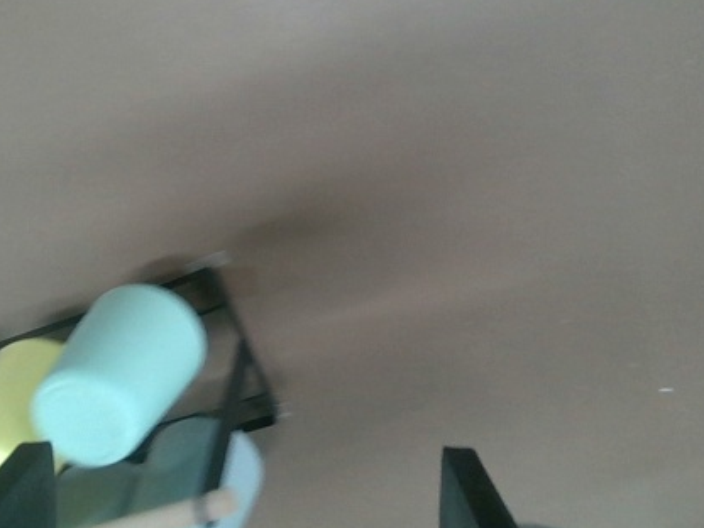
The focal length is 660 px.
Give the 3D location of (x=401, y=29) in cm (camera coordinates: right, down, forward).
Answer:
(3.1, -14.9, 41.0)

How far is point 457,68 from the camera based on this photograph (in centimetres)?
42.2

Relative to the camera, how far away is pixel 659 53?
1.395 feet

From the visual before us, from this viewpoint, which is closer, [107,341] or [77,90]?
[107,341]

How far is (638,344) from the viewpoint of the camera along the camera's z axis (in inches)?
19.79

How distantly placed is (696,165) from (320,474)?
0.36m

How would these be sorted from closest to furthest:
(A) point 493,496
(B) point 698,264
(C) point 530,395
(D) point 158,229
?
(A) point 493,496 < (D) point 158,229 < (B) point 698,264 < (C) point 530,395

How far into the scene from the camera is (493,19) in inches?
16.20

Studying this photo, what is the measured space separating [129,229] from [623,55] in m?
0.35

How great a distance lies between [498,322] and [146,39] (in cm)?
31.4

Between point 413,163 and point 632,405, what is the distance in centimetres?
25.6

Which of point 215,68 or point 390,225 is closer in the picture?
point 215,68

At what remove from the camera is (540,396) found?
1.693 feet

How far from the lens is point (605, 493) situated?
1.809 feet

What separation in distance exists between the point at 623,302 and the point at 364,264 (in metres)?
0.19

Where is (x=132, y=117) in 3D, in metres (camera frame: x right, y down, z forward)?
(-0.146, -0.097, 0.421)

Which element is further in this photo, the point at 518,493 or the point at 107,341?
the point at 518,493

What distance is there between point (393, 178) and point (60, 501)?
0.29 m

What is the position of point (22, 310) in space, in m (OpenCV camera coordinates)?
(-0.243, 0.035, 0.467)

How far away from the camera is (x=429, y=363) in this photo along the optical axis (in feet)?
1.64

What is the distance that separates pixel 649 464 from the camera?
54.3 centimetres

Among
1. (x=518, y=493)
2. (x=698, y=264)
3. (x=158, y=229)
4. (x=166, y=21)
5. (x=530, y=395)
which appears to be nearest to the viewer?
(x=166, y=21)

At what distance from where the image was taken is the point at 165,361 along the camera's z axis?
0.35m
